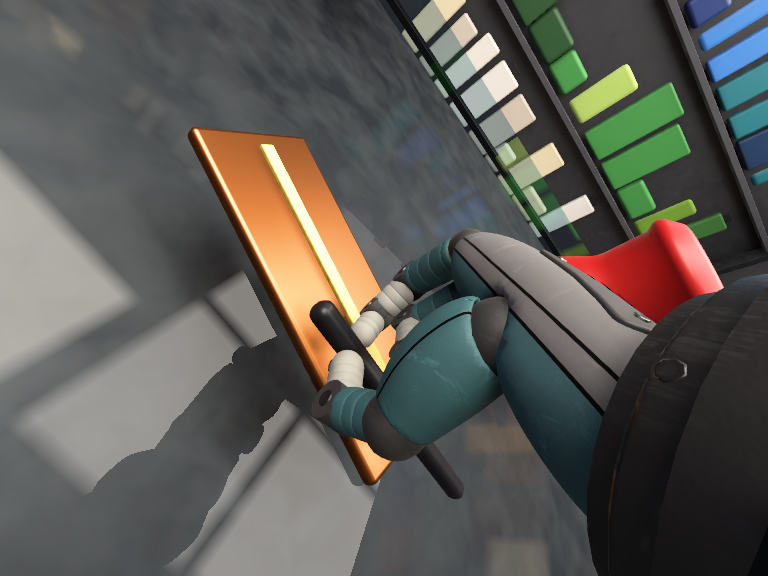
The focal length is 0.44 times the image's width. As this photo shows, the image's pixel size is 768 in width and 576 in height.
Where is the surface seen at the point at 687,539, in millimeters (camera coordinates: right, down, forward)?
(27, 23, 32)

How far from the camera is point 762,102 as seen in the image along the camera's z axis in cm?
147.4

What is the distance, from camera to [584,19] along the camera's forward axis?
149.7 cm

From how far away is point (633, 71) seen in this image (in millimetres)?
1552

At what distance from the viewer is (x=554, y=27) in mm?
1524

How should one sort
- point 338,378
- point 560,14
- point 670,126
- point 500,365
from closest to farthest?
point 500,365 < point 338,378 < point 560,14 < point 670,126

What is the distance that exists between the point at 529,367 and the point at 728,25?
2136 mm

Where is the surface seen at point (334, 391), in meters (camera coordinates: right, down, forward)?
(-0.016, 0.034, 0.116)

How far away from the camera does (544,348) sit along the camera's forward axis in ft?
0.205

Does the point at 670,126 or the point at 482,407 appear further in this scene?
the point at 670,126

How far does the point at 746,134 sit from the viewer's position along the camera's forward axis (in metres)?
1.550

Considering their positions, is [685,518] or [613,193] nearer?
[685,518]

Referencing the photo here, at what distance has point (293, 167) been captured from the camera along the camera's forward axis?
0.631ft

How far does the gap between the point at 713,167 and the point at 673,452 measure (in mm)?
2329

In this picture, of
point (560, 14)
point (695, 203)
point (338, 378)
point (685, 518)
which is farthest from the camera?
point (695, 203)

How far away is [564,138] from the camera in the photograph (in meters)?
1.792

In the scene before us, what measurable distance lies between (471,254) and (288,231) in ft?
0.340

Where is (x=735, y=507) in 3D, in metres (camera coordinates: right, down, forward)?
(0.030, 0.019, 0.030)

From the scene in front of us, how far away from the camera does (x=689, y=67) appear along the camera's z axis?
148.8 centimetres

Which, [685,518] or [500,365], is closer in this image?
[685,518]

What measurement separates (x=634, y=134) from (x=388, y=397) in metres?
2.128

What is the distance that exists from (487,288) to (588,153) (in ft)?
6.931

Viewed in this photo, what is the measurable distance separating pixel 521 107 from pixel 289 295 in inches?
77.58
